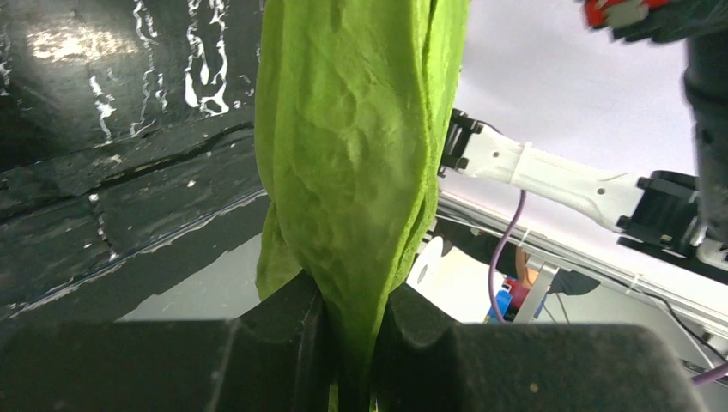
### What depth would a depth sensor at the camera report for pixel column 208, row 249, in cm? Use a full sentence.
Relative to the camera, pixel column 208, row 249 sits at a depth of 37 cm.

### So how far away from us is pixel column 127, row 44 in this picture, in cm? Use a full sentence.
The z-distance from the camera to pixel column 127, row 44 is 24 cm.

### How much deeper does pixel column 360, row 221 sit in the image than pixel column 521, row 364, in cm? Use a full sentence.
Along the optical axis, pixel column 360, row 221 is offset behind pixel column 521, row 364 by 6 cm.

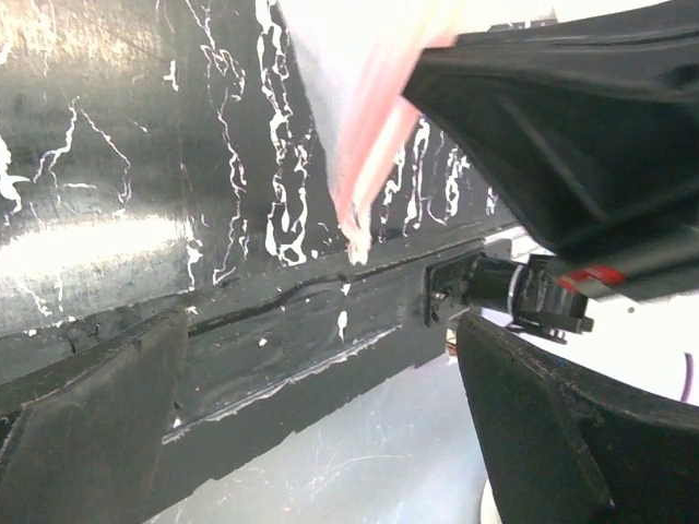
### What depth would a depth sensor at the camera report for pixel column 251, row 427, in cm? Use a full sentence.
Relative to the camera, pixel column 251, row 427 sits at a depth of 36 cm.

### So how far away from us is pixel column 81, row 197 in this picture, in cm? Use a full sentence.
The z-distance from the camera to pixel column 81, row 197 is 24 cm.

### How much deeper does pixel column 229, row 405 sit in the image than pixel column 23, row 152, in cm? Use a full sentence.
Along the optical axis, pixel column 229, row 405 is offset behind pixel column 23, row 152 by 13 cm.

